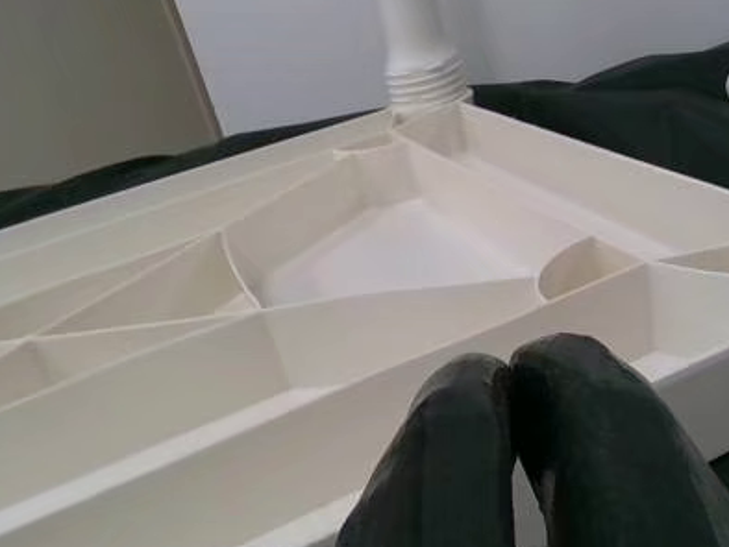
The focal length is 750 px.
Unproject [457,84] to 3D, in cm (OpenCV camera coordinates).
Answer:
(6.0, -12.0, 47.3)

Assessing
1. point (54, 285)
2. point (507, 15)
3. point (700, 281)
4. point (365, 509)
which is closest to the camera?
point (365, 509)

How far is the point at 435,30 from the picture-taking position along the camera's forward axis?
466 mm

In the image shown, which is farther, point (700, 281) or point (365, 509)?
point (700, 281)

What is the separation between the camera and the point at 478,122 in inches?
17.50

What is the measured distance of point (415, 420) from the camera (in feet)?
0.248

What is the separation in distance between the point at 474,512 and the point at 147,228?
0.356m

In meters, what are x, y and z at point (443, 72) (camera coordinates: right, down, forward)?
(0.050, -0.125, 0.466)

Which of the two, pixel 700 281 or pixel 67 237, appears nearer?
pixel 700 281

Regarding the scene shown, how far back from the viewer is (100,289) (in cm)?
36.5

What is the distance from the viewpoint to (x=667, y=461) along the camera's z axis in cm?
6.4

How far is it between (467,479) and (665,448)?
0.061ft

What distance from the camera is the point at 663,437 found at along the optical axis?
0.067m

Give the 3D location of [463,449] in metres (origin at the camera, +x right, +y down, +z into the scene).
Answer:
(0.009, 0.016, 0.069)

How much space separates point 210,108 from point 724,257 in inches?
23.35

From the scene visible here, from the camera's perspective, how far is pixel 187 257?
0.359m

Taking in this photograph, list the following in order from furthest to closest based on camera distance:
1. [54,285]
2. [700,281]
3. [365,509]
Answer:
[54,285] → [700,281] → [365,509]

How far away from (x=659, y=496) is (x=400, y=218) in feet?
1.213

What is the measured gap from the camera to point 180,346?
249mm

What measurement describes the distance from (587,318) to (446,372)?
5.82 inches

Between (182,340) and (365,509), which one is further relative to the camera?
(182,340)

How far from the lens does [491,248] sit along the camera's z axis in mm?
361

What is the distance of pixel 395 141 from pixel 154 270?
17.1cm
